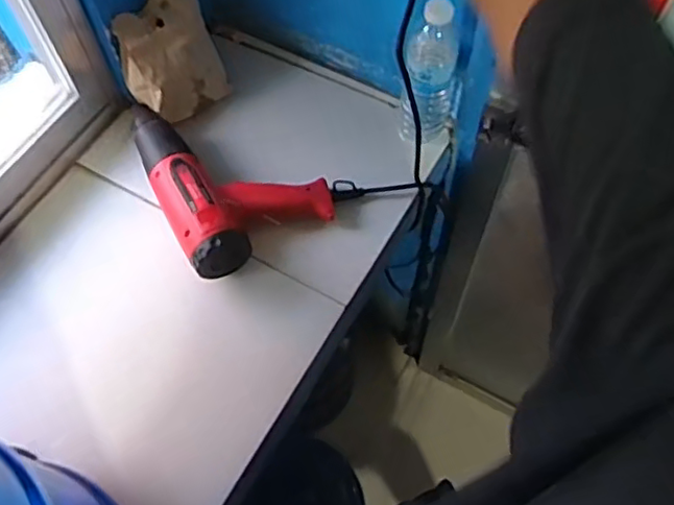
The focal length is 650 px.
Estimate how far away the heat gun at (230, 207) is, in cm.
79.5
